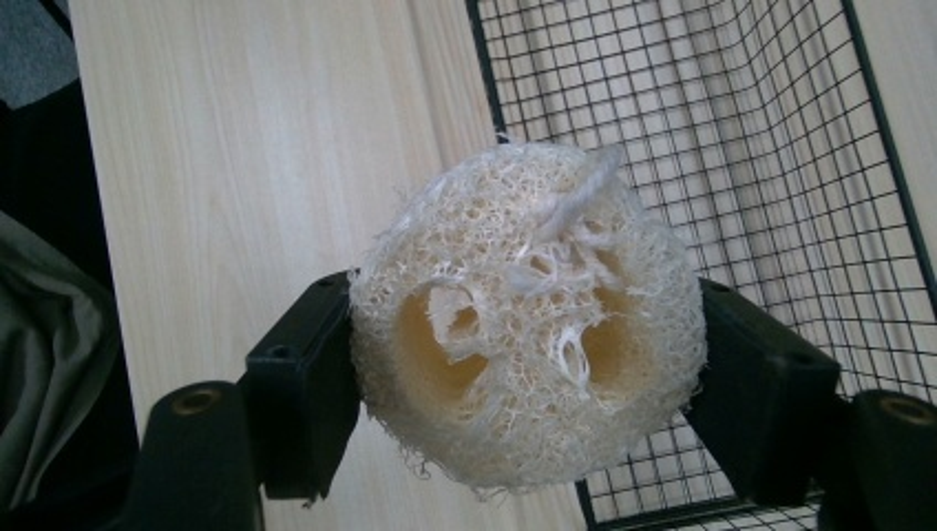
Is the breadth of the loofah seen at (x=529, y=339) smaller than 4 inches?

yes

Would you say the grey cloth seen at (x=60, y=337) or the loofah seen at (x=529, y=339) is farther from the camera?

In terms of distance to the camera, between the grey cloth seen at (x=60, y=337) and the loofah seen at (x=529, y=339) the larger belongs to the grey cloth.

